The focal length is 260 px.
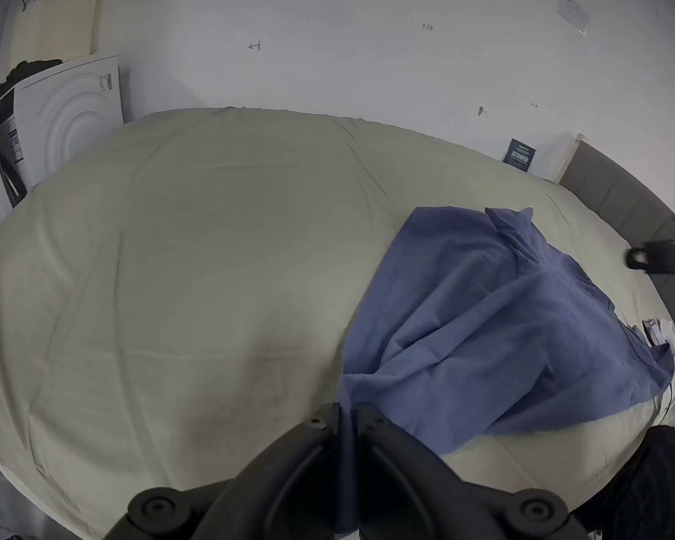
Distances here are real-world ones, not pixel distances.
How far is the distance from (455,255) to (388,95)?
3.036ft

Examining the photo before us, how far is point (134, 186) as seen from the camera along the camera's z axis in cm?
34.4

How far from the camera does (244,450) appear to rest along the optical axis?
0.14m

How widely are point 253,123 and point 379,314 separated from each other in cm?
69.2

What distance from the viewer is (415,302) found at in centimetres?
24.5

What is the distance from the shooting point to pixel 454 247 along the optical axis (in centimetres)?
31.2

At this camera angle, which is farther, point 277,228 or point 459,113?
point 459,113

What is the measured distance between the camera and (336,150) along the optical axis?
541 millimetres

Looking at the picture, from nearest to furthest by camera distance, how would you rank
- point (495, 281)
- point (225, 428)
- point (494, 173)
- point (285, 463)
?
1. point (285, 463)
2. point (225, 428)
3. point (495, 281)
4. point (494, 173)

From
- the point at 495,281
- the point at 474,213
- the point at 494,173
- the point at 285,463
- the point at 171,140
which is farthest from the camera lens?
the point at 494,173

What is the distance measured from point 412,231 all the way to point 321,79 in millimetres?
908

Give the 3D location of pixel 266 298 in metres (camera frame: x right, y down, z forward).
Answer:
(-0.066, 0.026, 0.233)

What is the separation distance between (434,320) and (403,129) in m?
0.92

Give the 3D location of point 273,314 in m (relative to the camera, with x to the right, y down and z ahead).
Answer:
(-0.057, 0.039, 0.222)

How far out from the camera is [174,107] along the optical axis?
2.881 feet

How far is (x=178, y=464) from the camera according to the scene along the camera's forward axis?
123 mm

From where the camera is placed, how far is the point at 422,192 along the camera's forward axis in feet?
1.46

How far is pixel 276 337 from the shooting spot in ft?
0.68

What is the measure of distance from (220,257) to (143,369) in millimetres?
138

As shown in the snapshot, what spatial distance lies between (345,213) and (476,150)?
106.9 cm

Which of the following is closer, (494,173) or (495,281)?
(495,281)

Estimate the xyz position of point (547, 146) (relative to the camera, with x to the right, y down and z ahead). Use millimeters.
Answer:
(1079, -686, 957)

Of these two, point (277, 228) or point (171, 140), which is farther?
point (171, 140)
